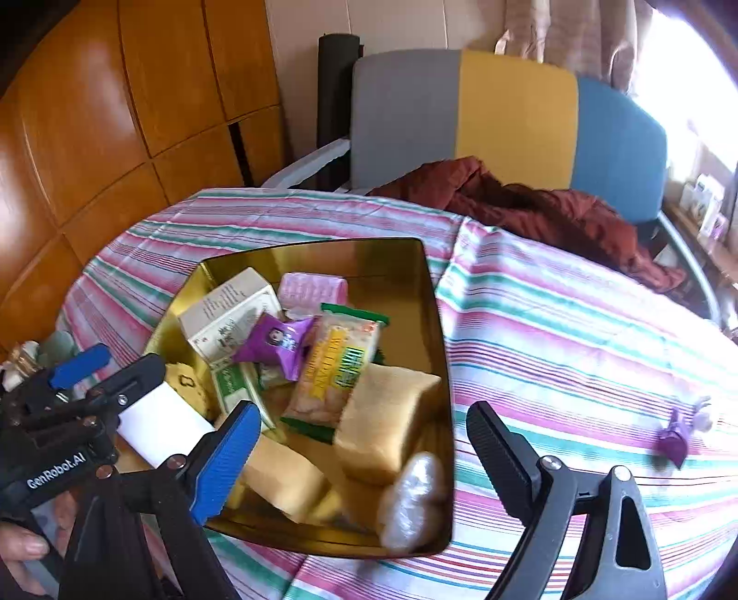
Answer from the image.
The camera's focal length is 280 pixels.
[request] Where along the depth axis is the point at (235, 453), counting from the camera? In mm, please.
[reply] 86 mm
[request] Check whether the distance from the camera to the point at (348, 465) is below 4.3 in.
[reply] No
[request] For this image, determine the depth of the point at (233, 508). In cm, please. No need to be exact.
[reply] 17 cm
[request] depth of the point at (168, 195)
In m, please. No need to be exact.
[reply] 0.76 m
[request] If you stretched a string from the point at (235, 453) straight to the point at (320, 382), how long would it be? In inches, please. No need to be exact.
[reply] 5 in
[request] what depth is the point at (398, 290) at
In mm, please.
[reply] 306 mm
